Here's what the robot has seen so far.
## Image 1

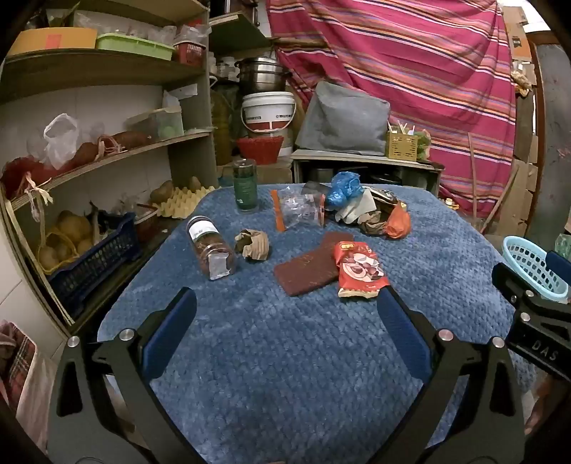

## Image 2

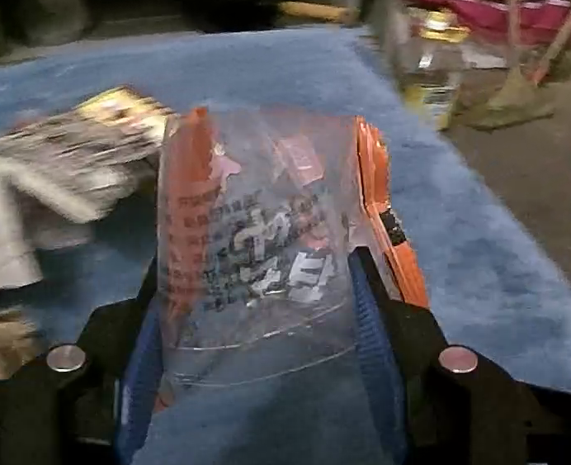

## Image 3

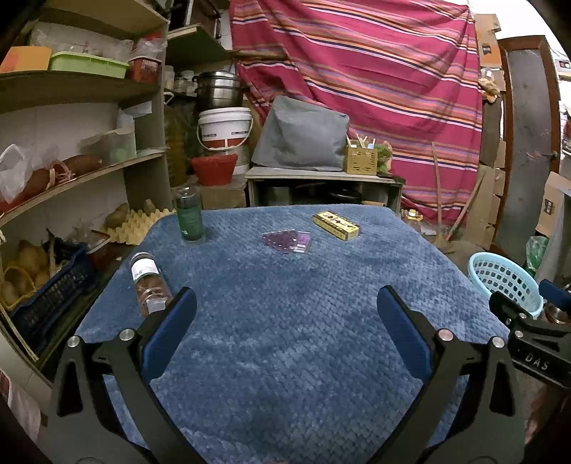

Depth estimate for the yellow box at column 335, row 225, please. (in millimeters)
525mm.

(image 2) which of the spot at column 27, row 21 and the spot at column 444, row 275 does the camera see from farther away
The spot at column 27, row 21.

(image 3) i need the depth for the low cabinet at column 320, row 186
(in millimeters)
1142mm.

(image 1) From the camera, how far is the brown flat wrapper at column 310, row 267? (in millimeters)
311mm.

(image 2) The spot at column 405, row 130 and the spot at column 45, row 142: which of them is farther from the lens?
The spot at column 405, row 130.

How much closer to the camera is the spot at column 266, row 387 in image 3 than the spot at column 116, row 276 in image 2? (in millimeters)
92mm.

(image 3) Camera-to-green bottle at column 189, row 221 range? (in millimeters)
449mm.

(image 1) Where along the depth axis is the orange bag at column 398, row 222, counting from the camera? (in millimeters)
397mm.

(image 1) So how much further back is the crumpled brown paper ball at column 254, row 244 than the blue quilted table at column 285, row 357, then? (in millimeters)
152mm.

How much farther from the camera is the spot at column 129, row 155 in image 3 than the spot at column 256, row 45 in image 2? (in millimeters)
162mm.

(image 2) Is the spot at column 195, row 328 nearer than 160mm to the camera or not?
Yes.

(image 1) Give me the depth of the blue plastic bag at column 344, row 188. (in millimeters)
425mm.

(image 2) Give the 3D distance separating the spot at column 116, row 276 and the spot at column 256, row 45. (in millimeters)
290mm.

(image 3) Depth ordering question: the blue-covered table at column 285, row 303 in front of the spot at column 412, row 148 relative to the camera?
Yes.

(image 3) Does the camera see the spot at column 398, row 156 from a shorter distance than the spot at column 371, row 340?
No.

